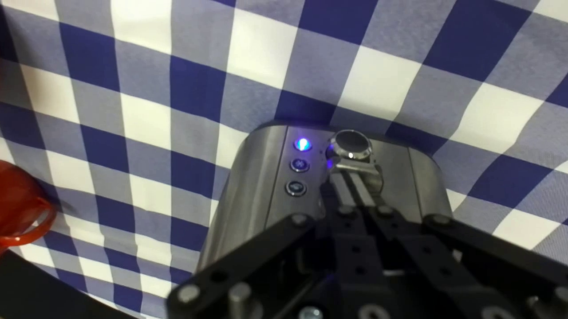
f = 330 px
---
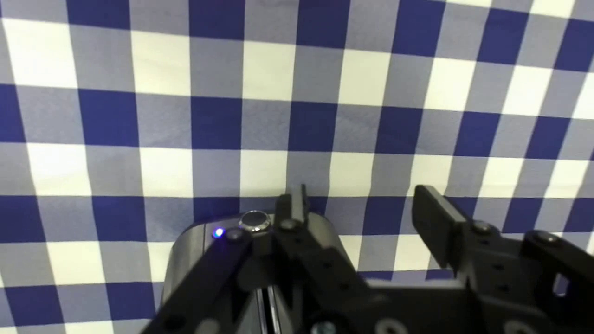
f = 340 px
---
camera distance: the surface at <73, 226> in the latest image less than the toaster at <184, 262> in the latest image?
nope
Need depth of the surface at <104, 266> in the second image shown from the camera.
~30.8 centimetres
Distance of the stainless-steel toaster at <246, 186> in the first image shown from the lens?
~18.6 centimetres
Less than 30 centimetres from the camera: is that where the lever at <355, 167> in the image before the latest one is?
yep
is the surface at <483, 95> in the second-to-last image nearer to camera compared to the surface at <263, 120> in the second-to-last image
yep
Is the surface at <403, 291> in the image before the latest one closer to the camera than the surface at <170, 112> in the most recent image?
yep
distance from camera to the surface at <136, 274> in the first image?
~41.4 centimetres
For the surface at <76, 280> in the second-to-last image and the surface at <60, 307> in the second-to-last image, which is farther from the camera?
the surface at <60, 307> in the second-to-last image
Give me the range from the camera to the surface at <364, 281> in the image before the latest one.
~8.3 centimetres
